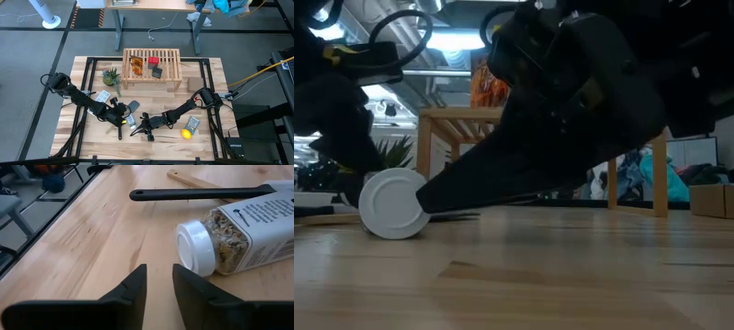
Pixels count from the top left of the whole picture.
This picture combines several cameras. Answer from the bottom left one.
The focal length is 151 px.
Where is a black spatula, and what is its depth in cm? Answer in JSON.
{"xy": [197, 194], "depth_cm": 17.4}
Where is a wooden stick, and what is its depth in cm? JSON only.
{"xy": [193, 181], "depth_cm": 21.7}
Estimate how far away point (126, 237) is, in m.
0.170
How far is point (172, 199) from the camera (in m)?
0.176
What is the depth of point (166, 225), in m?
0.173
